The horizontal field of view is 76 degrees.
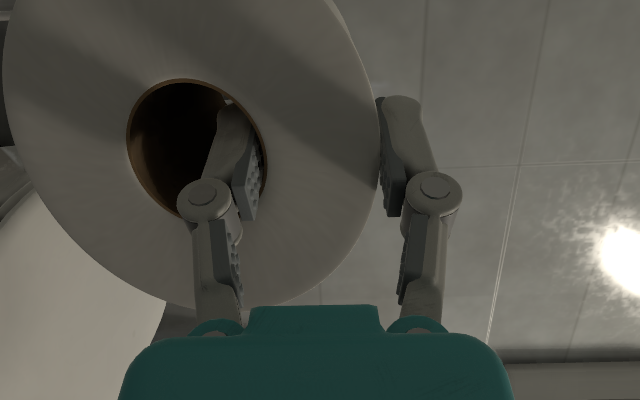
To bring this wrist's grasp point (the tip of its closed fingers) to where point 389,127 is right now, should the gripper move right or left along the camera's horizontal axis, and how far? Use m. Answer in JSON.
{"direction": "right", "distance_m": 0.019}

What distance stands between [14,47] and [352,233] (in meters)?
0.098

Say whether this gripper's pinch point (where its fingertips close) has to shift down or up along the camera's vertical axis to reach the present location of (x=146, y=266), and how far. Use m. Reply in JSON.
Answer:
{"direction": "down", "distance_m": 0.038}

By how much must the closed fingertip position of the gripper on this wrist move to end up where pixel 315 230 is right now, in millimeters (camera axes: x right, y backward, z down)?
(-1, -1, 26)

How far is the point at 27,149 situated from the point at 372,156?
93mm

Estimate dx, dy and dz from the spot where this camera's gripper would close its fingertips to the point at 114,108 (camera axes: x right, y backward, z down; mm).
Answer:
(-53, 15, -6)

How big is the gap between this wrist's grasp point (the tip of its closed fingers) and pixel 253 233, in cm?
3.4

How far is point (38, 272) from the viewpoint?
464 mm

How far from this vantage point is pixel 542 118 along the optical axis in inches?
36.70

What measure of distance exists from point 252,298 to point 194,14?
8.5 centimetres

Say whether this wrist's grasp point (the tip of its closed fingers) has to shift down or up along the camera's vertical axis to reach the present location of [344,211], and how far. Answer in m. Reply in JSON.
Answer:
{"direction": "down", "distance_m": 0.020}

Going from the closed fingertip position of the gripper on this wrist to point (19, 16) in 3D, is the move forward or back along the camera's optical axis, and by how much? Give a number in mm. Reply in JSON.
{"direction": "back", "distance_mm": 24}

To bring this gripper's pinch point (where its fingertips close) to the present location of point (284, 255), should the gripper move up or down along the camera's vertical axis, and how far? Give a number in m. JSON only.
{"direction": "down", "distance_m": 0.034}

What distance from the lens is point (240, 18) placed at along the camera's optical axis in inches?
3.68

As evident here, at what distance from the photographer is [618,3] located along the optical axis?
82.4 centimetres

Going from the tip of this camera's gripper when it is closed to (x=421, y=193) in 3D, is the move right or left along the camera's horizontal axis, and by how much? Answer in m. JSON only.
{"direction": "right", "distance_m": 0.023}

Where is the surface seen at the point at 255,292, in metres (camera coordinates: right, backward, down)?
(-0.021, -0.131, 0.030)

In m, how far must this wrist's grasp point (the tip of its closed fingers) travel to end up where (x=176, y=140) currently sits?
0.054

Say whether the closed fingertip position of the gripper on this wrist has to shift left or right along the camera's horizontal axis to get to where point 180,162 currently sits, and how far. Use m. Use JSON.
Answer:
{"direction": "left", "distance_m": 0.047}

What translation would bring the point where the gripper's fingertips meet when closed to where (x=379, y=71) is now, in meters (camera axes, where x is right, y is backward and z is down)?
(0.130, -0.772, -0.264)
